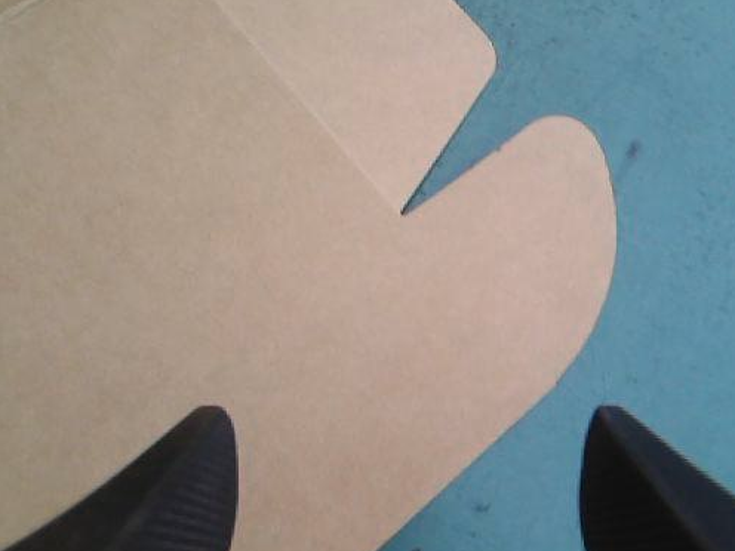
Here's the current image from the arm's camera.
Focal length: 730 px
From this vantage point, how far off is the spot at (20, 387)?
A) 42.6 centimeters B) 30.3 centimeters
B
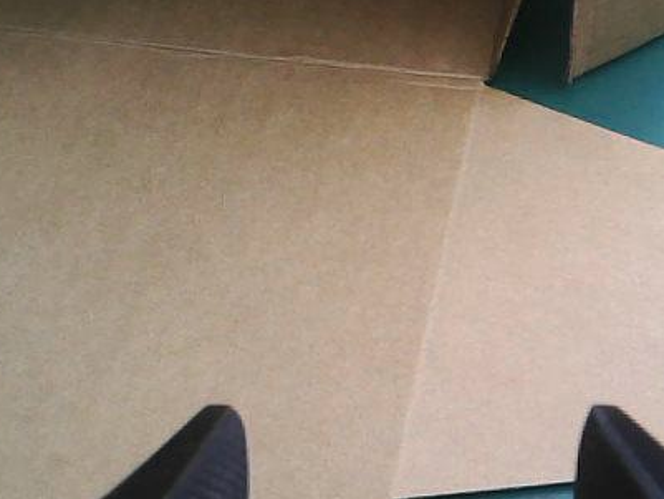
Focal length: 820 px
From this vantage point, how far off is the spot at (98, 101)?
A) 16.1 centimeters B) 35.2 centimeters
B
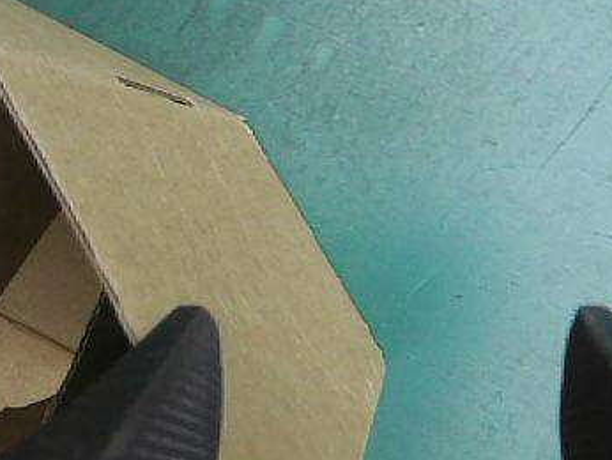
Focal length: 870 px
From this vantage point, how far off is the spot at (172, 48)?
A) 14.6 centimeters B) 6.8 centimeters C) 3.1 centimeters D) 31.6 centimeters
D
